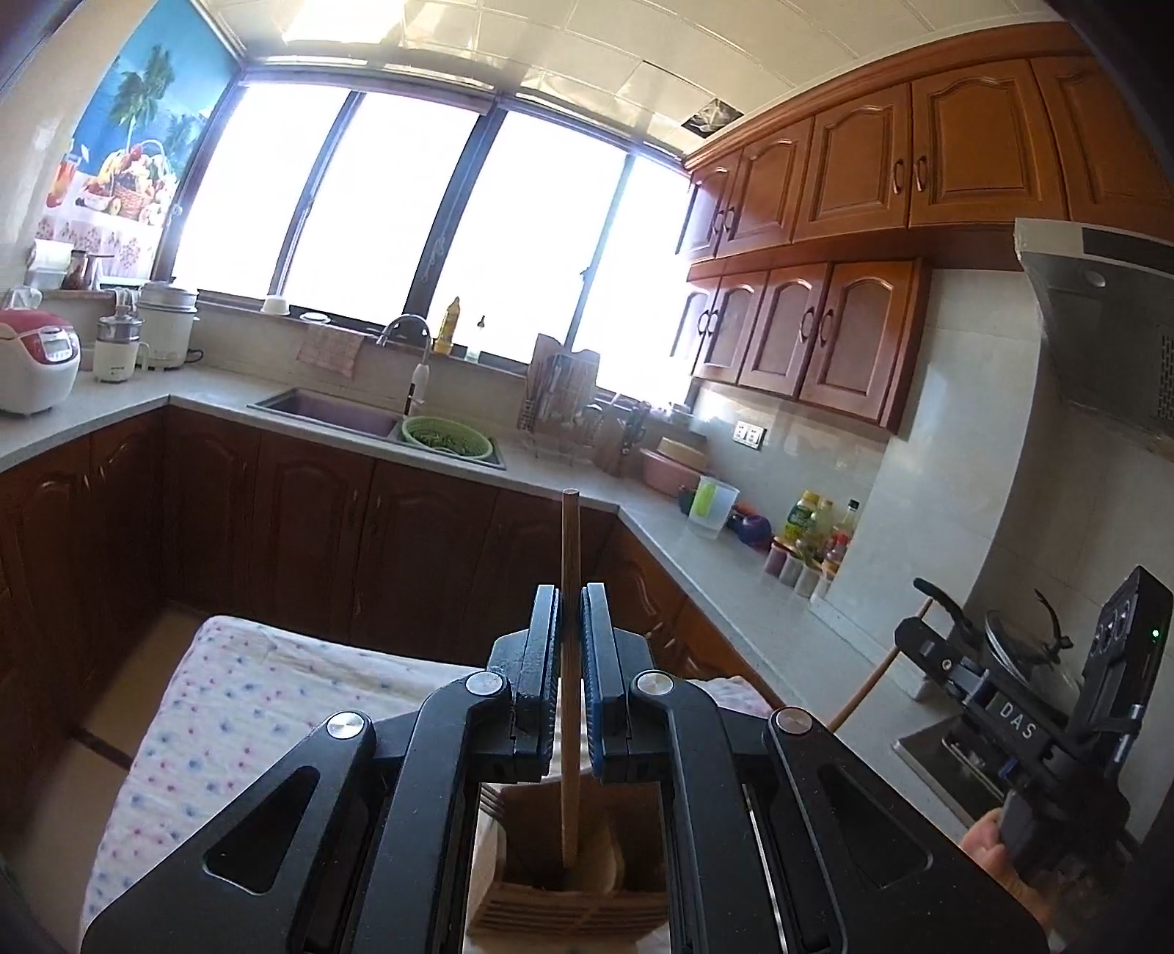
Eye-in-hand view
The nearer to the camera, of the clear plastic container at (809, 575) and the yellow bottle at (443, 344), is the clear plastic container.
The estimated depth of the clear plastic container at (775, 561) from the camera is 111 centimeters.
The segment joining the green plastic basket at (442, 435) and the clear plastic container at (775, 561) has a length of 106 centimeters.
